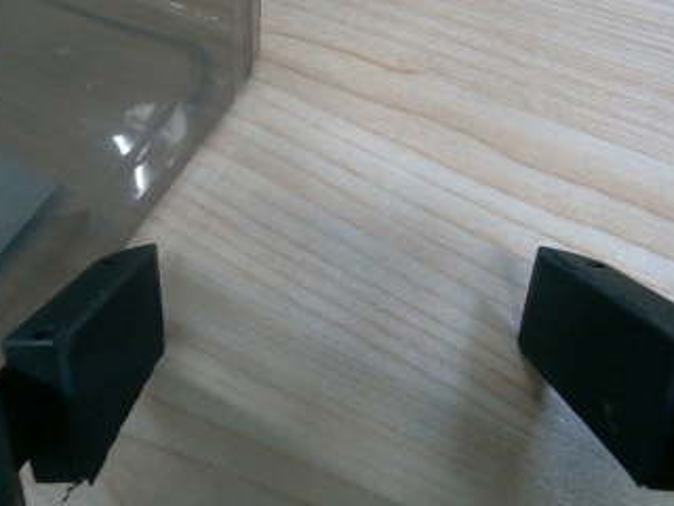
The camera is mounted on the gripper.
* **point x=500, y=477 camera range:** 91mm
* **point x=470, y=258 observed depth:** 114mm
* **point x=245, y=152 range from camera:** 124mm
